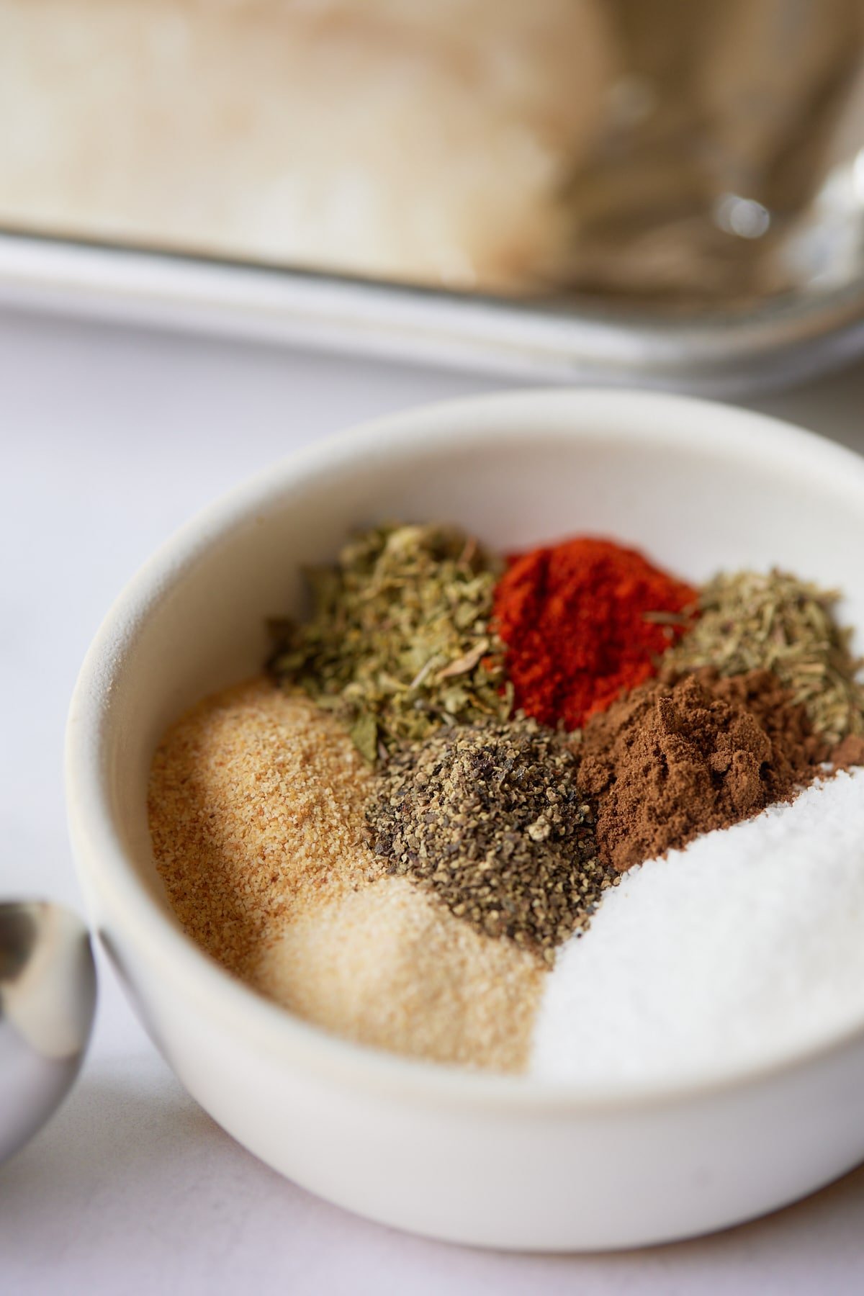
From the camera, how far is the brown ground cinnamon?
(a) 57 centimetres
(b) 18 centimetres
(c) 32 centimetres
(b)
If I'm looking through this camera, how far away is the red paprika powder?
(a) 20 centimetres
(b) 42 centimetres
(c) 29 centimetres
(a)
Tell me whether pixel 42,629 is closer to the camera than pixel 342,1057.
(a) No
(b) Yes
(a)
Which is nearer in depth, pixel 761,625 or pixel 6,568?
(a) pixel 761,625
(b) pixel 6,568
(a)
